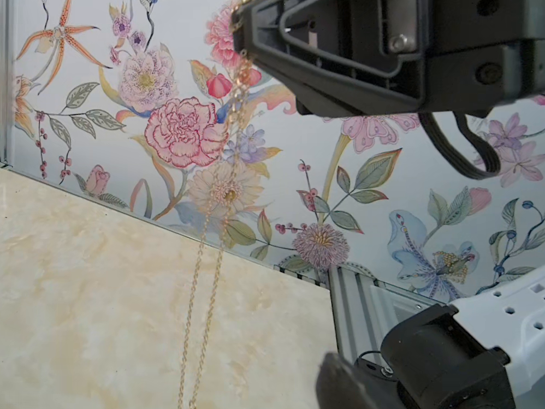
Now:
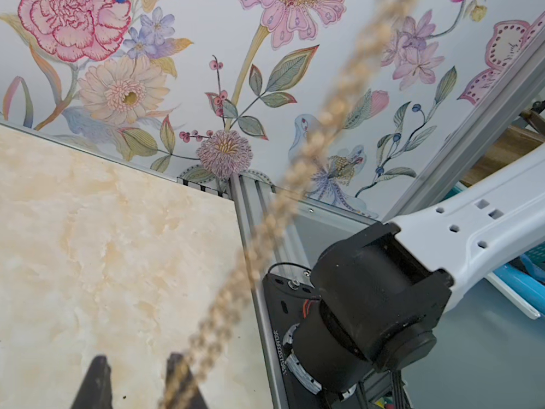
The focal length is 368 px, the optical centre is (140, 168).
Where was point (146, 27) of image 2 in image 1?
[241, 140]
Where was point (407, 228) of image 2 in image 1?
[464, 310]
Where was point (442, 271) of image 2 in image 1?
[498, 349]
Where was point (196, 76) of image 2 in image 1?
[287, 176]
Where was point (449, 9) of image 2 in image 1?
[538, 111]
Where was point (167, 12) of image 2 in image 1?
[258, 128]
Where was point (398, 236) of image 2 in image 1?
[456, 317]
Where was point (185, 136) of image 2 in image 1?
[281, 228]
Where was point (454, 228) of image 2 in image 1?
[509, 310]
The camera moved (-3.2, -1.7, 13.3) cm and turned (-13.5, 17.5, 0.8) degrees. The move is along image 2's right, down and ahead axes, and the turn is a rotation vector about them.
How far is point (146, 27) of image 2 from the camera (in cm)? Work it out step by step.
Match in image 1: (241, 140)
Lens distortion: small, but non-square pixels can throw off triangulation
Depth by eye ≈ 52.9 cm
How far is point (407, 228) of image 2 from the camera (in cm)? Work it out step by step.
Match in image 1: (464, 310)
Lens distortion: small, but non-square pixels can throw off triangulation
Depth by eye ≈ 29.1 cm
